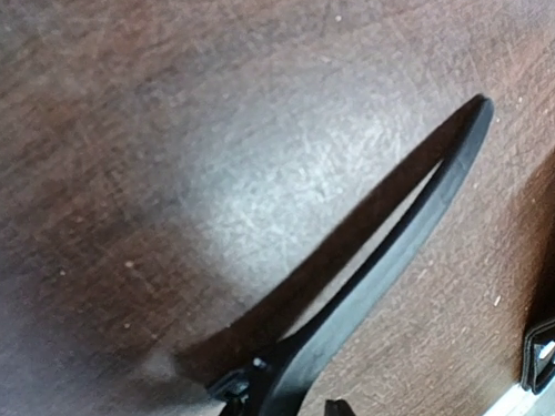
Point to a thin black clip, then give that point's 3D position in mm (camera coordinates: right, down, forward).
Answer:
(386, 266), at (26, 14, 87)

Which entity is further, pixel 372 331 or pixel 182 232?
pixel 372 331

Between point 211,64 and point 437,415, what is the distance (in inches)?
8.22

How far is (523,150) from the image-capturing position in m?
0.116

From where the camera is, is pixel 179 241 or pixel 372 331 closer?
pixel 179 241

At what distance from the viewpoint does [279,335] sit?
0.096 meters

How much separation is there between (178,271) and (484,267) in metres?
0.118

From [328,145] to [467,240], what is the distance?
0.071 meters

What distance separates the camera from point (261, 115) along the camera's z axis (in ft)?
0.235

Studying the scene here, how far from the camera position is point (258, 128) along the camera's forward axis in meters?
0.073

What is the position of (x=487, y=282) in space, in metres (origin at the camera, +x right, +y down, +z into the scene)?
(0.089, 0.031, 0.138)

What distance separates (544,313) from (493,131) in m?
0.134

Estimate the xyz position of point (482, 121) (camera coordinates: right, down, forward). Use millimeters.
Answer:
(58, -25, 94)

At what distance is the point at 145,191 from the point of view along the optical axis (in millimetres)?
68

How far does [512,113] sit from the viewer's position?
106 mm

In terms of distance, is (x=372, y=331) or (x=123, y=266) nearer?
(x=123, y=266)

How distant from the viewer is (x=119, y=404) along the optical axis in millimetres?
82

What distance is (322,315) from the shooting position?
0.273 ft
